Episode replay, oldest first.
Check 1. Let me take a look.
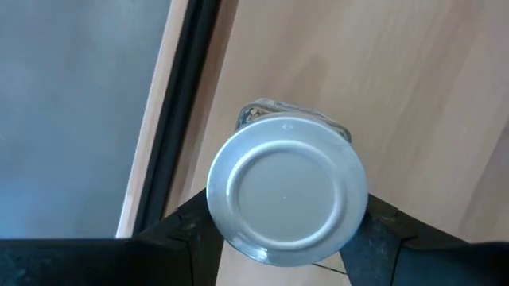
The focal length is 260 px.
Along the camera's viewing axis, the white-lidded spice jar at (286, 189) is 72 mm out.
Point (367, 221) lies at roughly 72 mm from the camera.
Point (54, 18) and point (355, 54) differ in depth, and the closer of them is point (355, 54).
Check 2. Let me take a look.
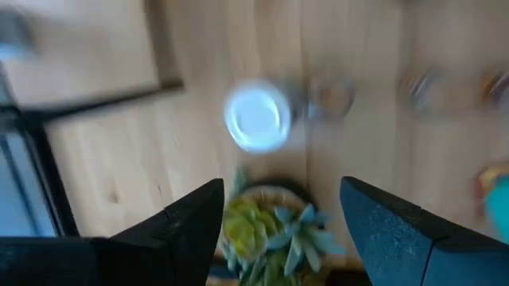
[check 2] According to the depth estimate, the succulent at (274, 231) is 222 mm from the camera.
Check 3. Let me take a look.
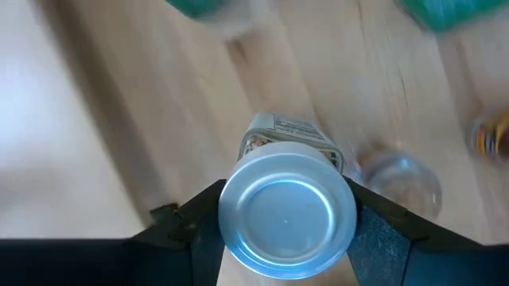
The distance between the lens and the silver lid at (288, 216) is 80 mm.
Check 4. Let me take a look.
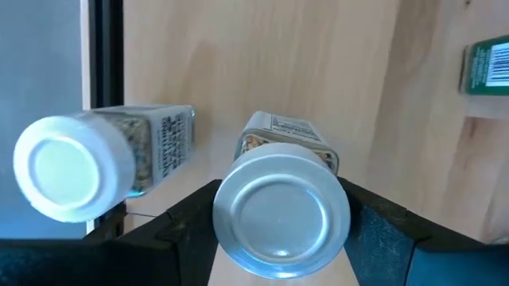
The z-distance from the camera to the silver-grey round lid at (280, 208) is 85 mm.
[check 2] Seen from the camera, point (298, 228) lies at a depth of 213 mm.
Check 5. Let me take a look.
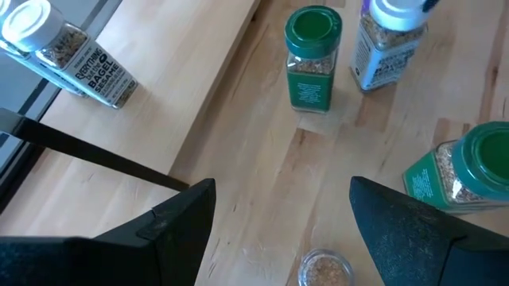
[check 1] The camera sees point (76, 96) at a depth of 251 mm.
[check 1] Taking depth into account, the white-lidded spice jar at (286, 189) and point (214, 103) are 130 mm apart.
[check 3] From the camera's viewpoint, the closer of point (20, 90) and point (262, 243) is point (262, 243).
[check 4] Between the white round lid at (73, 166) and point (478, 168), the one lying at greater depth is point (478, 168).
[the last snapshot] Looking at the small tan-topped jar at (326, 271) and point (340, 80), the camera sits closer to the small tan-topped jar at (326, 271).
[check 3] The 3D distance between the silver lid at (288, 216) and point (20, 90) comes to 206 mm.
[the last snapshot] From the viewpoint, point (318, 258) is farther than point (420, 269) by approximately 123 mm.
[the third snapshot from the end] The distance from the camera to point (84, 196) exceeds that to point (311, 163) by 105 mm.
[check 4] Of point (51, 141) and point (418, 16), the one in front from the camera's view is point (51, 141).
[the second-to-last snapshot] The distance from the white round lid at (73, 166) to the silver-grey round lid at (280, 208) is 85 mm.
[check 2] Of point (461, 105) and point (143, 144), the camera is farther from point (143, 144).
